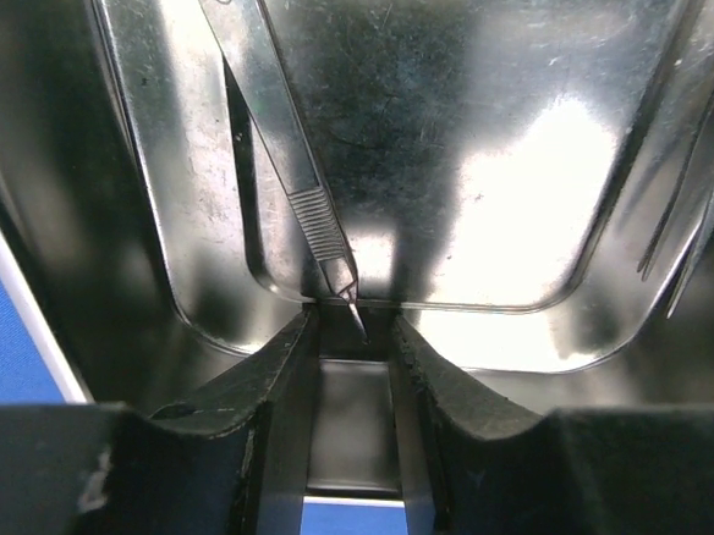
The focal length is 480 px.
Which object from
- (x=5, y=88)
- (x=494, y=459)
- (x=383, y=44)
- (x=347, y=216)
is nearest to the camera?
(x=494, y=459)

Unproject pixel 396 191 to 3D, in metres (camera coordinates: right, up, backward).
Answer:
(0.010, 0.019, -0.118)

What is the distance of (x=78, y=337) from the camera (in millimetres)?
102

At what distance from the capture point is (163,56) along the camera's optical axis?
0.328 ft

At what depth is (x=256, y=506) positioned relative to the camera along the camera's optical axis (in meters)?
0.064

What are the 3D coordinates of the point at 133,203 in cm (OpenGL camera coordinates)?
(-5.5, 1.6, -11.8)

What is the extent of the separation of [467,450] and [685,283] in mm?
116

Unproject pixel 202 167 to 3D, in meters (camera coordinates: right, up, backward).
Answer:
(-0.038, 0.024, -0.117)

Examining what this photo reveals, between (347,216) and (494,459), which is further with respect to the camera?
(347,216)

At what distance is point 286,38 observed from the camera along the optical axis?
0.097 meters

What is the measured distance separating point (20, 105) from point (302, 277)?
7.7 centimetres

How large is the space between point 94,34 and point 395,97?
6.3cm

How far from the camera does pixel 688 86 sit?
100 mm

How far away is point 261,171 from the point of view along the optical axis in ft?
0.381

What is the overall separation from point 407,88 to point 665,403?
4.38 inches

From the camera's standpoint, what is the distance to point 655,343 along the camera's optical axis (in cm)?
13.9

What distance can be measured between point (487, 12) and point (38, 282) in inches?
3.93

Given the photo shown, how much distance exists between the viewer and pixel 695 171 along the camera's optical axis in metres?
0.110

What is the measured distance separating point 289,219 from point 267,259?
16 millimetres

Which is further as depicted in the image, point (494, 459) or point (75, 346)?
point (75, 346)

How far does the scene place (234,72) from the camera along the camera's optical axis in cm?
10.0

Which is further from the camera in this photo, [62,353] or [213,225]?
[213,225]

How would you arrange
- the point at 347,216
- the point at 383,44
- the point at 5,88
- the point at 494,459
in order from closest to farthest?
1. the point at 494,459
2. the point at 5,88
3. the point at 383,44
4. the point at 347,216
